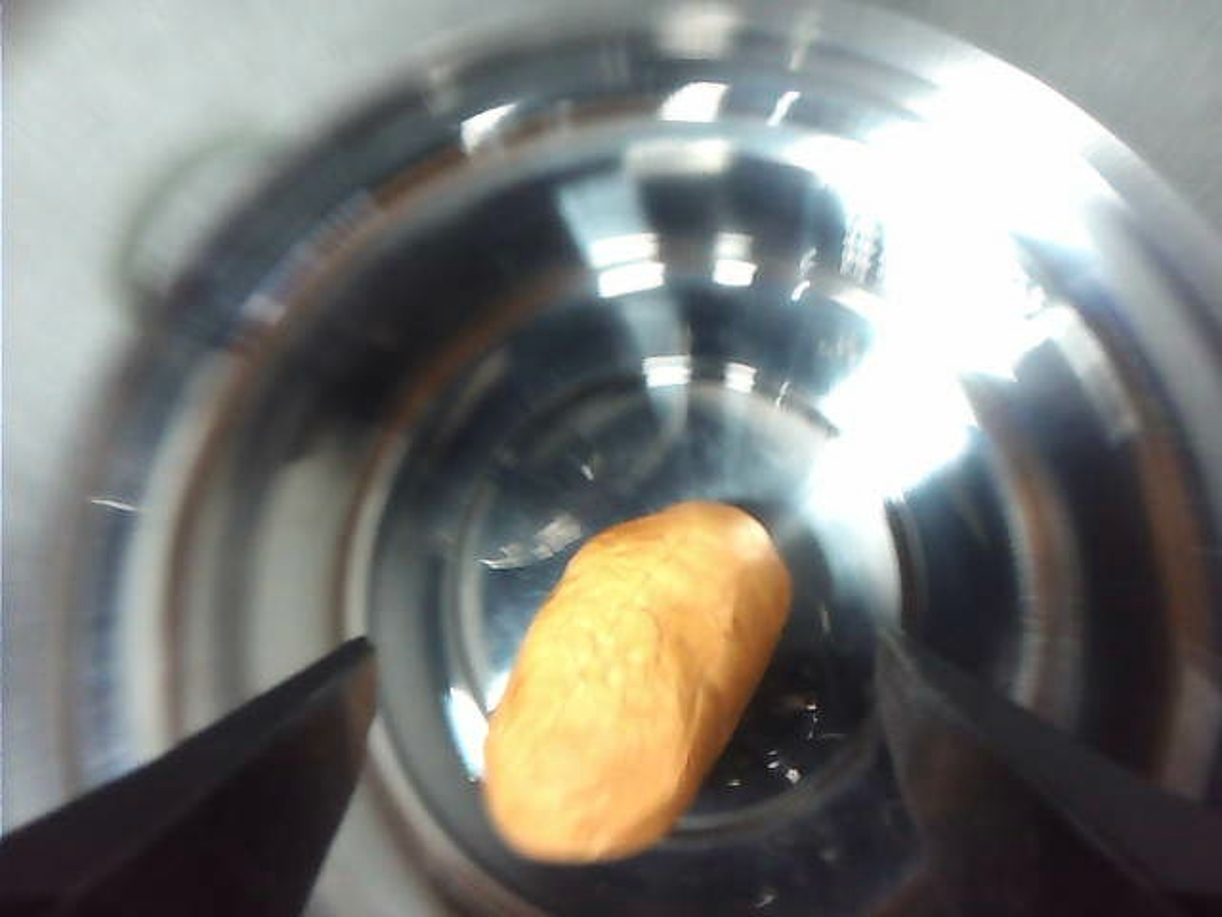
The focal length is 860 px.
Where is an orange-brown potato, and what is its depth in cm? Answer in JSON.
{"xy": [652, 640], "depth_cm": 17.7}
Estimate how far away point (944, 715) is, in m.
0.10
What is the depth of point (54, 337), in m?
0.34
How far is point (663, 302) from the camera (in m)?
0.23
